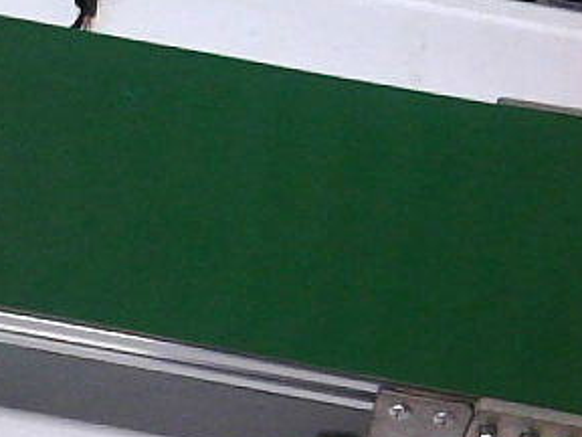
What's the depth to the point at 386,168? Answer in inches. Approx. 16.0 inches
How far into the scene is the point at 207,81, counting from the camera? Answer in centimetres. Approx. 42.9 centimetres
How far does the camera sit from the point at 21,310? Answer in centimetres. Approx. 35.0 centimetres
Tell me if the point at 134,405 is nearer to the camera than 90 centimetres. Yes
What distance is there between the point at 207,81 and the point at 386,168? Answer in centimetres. Approx. 8.8 centimetres
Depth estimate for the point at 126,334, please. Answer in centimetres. Approx. 34.8 centimetres
